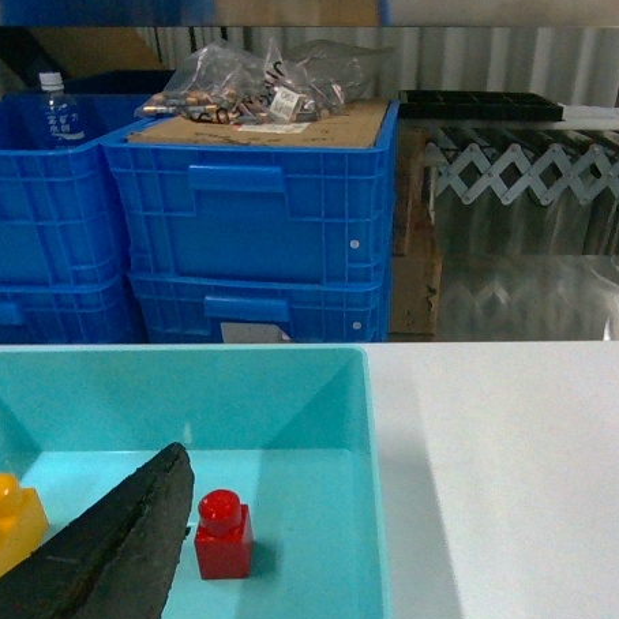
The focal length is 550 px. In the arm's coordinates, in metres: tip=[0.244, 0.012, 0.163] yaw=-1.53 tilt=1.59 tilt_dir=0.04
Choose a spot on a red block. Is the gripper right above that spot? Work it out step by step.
Red block: pixel (224, 535)
Spot straight below the gripper: below the image
Gap right in the image ~ -0.088 m
Gap up in the image ~ 0.158 m
Image right, in the arm's axes = (cos(yaw), sin(yaw)) = (cos(-1.53), sin(-1.53)) = (0.041, -0.999)
Image up, in the arm's axes = (-sin(yaw), cos(yaw)) = (0.999, 0.041)
Move = gap right * image right + gap up * image up = -0.088 * (0.041, -0.999) + 0.158 * (0.999, 0.041) = (0.154, 0.094) m
New position = tip + move = (0.244, 0.012) + (0.154, 0.094) = (0.398, 0.106) m
Length of the move = sqrt(0.154**2 + 0.094**2) = 0.180 m
Lined up (within 0.02 m)? 0.180 >= 0.02, so no
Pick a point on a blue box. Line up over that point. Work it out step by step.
Blue box: pixel (273, 423)
Spot straight below the gripper: below the image
Gap right in the image ~ -0.074 m
Gap up in the image ~ 0.280 m
Image right, in the arm's axes = (cos(yaw), sin(yaw)) = (cos(-1.53), sin(-1.53)) = (0.041, -0.999)
Image up, in the arm's axes = (-sin(yaw), cos(yaw)) = (0.999, 0.041)
Move = gap right * image right + gap up * image up = -0.074 * (0.041, -0.999) + 0.280 * (0.999, 0.041) = (0.277, 0.085) m
New position = tip + move = (0.244, 0.012) + (0.277, 0.085) = (0.521, 0.097) m
Length of the move = sqrt(0.277**2 + 0.085**2) = 0.290 m
Lined up to begin with (within 0.02 m)? 0.290 >= 0.02, so no
